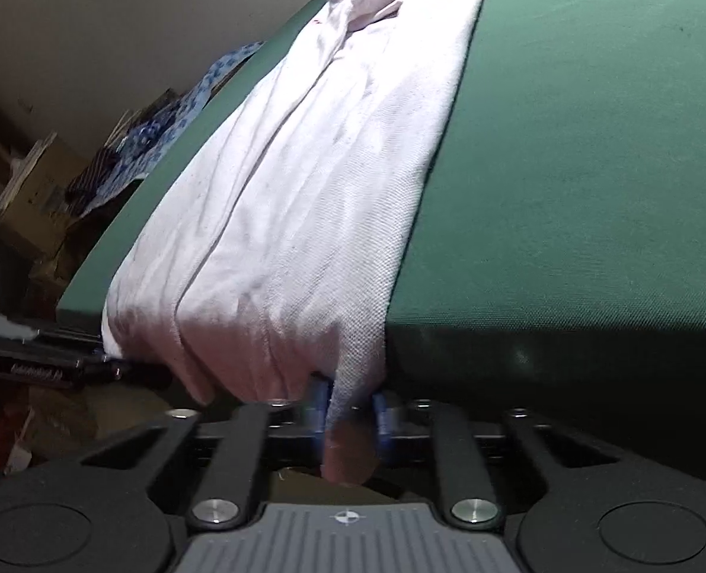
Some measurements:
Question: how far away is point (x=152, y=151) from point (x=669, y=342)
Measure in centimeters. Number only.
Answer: 92.2

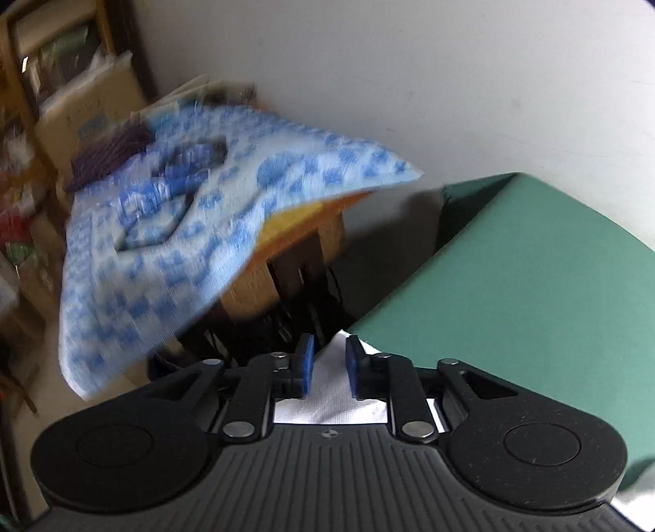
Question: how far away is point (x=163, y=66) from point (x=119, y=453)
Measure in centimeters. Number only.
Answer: 146.2

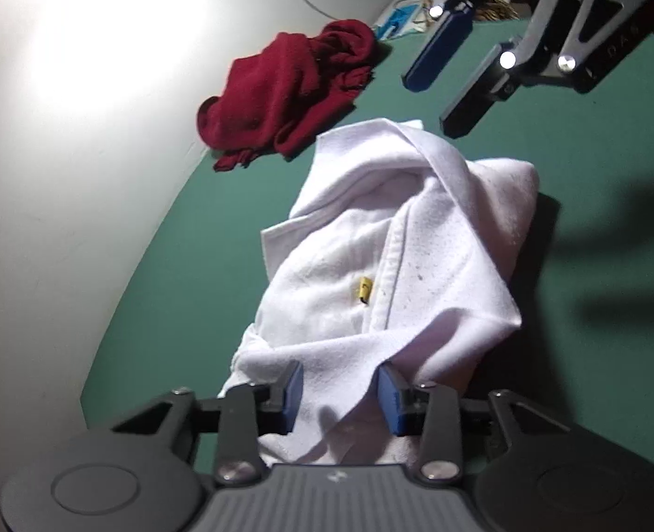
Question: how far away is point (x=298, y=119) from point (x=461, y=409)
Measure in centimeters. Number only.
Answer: 42.8

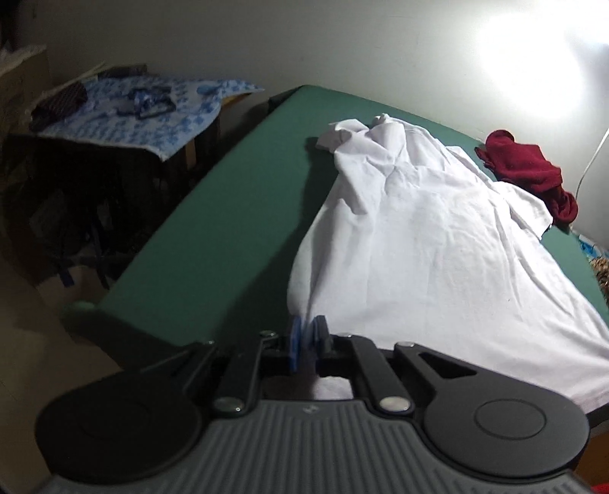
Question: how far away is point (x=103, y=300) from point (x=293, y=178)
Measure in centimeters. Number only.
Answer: 29.1

